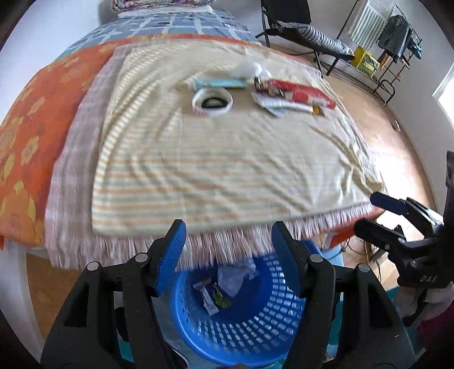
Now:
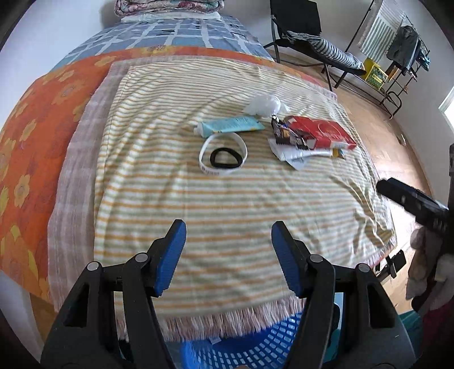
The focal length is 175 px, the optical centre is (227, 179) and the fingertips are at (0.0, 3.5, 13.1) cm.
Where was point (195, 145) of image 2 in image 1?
[189, 97]
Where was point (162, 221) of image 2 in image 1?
[159, 146]
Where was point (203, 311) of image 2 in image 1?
[191, 227]
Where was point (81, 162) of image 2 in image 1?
[90, 115]
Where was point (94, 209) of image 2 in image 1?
[101, 143]
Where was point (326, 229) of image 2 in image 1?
[310, 166]
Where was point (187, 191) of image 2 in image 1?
[181, 126]
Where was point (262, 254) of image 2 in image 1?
[248, 177]
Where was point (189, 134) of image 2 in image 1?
[184, 89]
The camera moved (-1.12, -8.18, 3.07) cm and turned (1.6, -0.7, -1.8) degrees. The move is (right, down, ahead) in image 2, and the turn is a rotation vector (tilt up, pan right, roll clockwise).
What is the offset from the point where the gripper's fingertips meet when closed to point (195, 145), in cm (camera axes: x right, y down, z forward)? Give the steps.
Same point in image 1: (189, 97)
Lens distortion: too large to triangulate
Depth by eye ≈ 22.8 cm
Right of the camera = (x − centre x) × depth / focal length = (195 − 227) × 22.8 / 175 = -4.2 cm
Down from the camera = (y − centre y) × depth / focal length = (145 − 179) × 22.8 / 175 = -4.4 cm
Offset = (right, down, depth) − fingertips = (-4.2, -4.4, 22.8) − (0.0, 3.5, 13.1) = (-4.2, -7.9, 9.7) cm
Between the fingers? no
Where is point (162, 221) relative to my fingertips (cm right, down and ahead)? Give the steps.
Same point in image 1: (159, 146)
Lens distortion: too large to triangulate
Depth by eye ≈ 17.5 cm
Right of the camera ≈ -7.0 cm
Down from the camera ≈ 4.5 cm
Offset = (right, down, depth) − fingertips = (-7.0, 4.5, 17.5) − (0.0, 3.5, 13.1) = (-7.0, 1.0, 4.4) cm
Between the fingers? no
